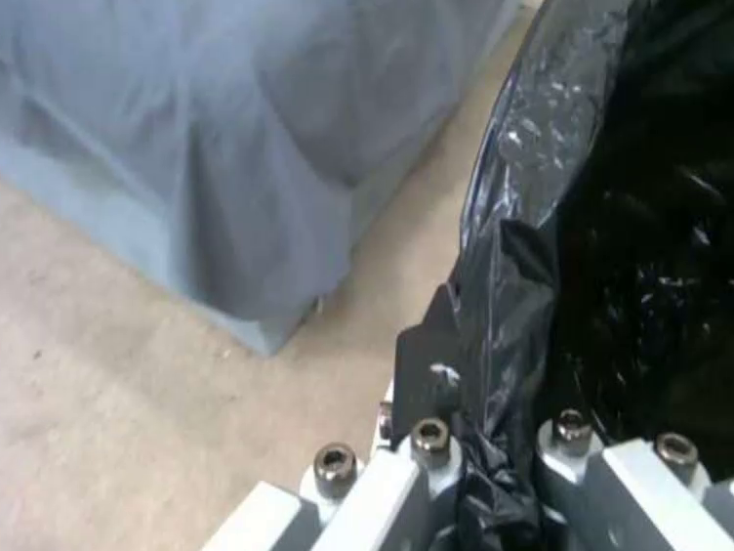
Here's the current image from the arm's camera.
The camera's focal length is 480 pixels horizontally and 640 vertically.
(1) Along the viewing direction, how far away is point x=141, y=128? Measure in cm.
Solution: The depth is 40.2 cm.
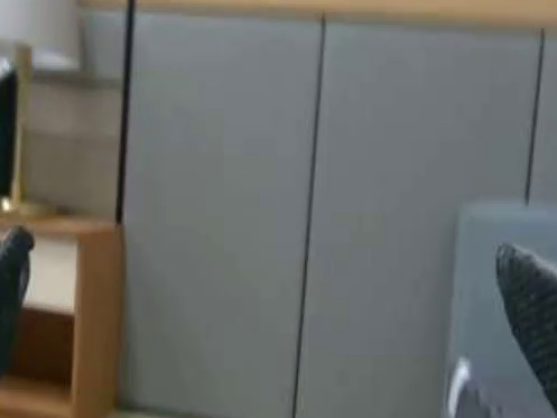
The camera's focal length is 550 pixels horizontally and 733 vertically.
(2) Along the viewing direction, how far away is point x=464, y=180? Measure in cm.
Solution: The depth is 148.2 cm.
